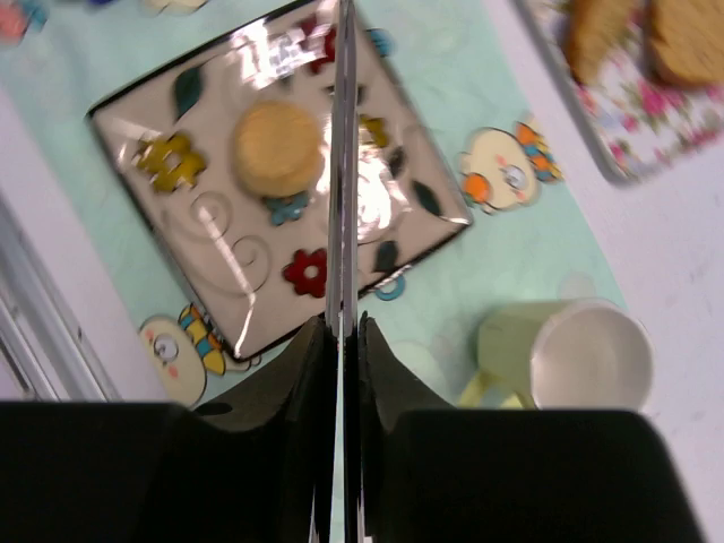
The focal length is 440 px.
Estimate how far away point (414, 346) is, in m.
0.356
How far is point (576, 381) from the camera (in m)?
0.259
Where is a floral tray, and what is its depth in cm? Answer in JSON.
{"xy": [641, 125], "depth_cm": 38.2}
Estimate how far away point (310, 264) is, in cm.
33.7
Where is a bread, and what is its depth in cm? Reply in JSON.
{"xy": [277, 136], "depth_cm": 29.9}
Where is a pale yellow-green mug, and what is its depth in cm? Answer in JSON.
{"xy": [571, 353], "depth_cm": 25.9}
